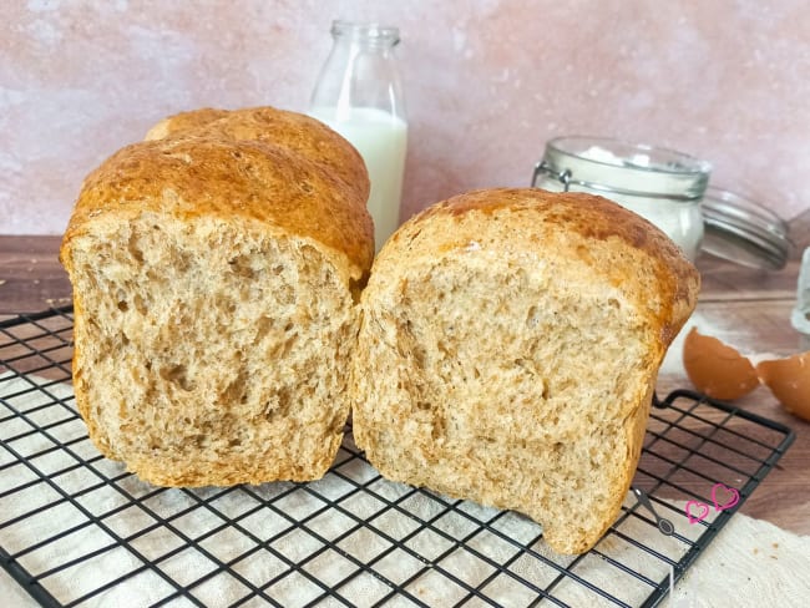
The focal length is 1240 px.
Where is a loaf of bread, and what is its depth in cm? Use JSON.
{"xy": [218, 295], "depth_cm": 50.1}
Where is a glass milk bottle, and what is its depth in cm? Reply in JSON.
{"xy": [366, 111], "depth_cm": 69.3}
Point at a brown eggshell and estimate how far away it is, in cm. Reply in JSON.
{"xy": [717, 368], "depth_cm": 62.4}
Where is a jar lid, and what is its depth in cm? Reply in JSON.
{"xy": [744, 231], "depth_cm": 79.2}
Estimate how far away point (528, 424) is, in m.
0.499
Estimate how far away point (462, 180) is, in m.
0.807
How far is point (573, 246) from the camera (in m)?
0.472
